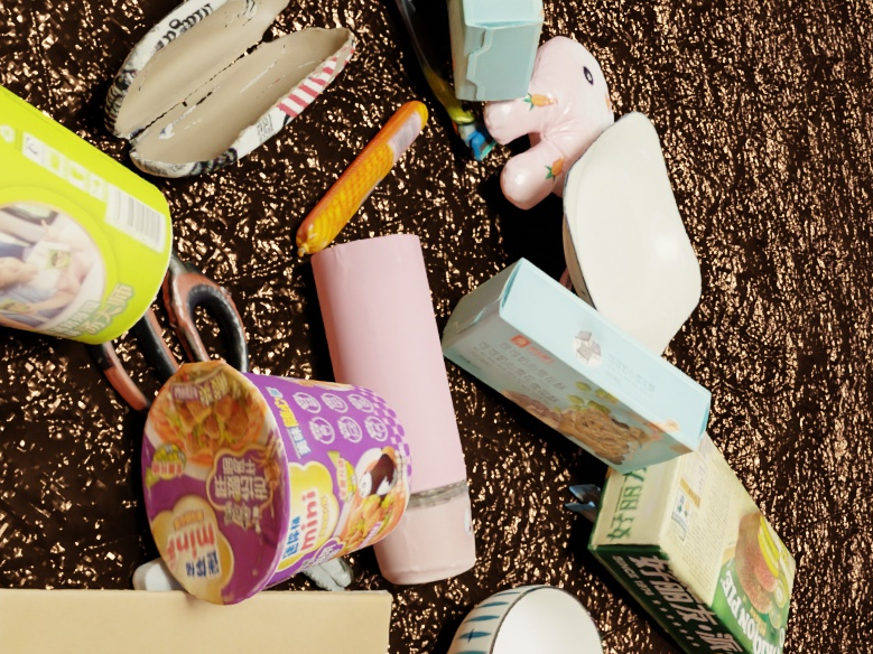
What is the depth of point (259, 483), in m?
0.452
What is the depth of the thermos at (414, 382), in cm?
61.3
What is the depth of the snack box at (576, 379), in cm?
69.0
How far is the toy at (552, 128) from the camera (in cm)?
75.9
